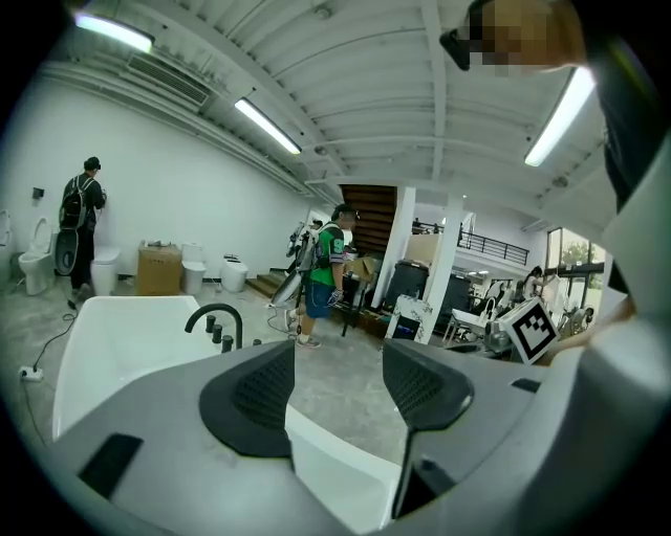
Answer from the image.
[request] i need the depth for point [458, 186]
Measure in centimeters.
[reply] The camera is 200.1cm from point [458, 186].
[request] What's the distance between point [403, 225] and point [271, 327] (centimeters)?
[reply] roughly 306.0cm
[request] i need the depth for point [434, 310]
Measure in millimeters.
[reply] It's roughly 2052mm from the lens.
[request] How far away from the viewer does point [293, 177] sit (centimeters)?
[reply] Roughly 333.1cm.
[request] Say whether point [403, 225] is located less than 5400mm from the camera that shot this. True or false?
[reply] True
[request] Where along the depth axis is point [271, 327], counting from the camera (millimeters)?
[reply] Looks like 1907mm.
